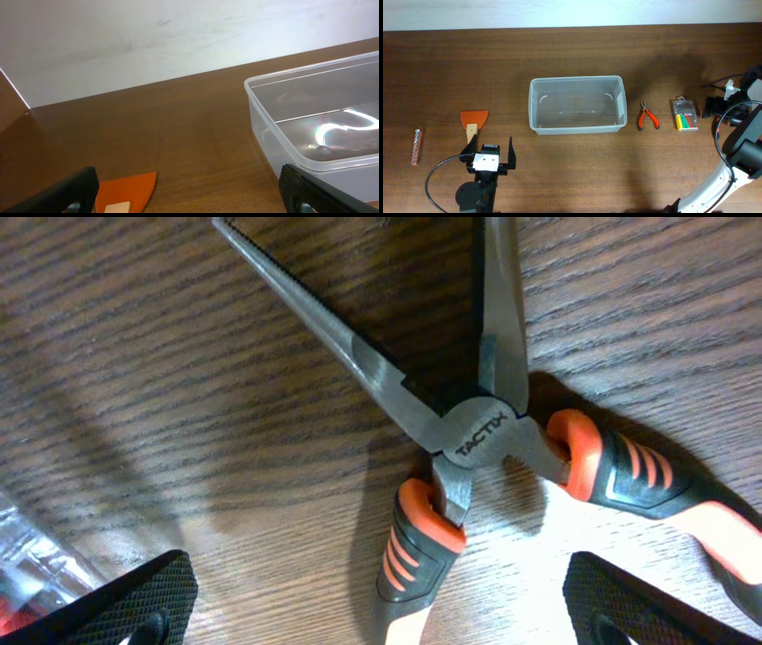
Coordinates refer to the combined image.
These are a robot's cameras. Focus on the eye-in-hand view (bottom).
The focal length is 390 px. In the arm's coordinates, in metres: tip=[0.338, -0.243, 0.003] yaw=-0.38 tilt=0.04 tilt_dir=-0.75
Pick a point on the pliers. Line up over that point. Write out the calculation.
Pliers: at (479, 433)
Spot straight below the gripper: (377, 570)
Gap right in the image ≈ 0.020 m
Gap up in the image ≈ 0.039 m
Image right, in the arm's axes = (cos(yaw), sin(yaw)) = (cos(-0.38), sin(-0.38)) = (0.929, -0.371)
Image up, in the arm's axes = (-sin(yaw), cos(yaw)) = (0.371, 0.929)
Move = gap right * image right + gap up * image up = 0.020 * (0.929, -0.371) + 0.039 * (0.371, 0.929) = (0.033, 0.029) m
New position = tip + move = (0.338, -0.243) + (0.033, 0.029) = (0.371, -0.214) m
Distance to move = sqrt(0.033^2 + 0.029^2) = 0.044 m
Lined up to begin with (within 0.02 m)? 0.044 >= 0.02, so no
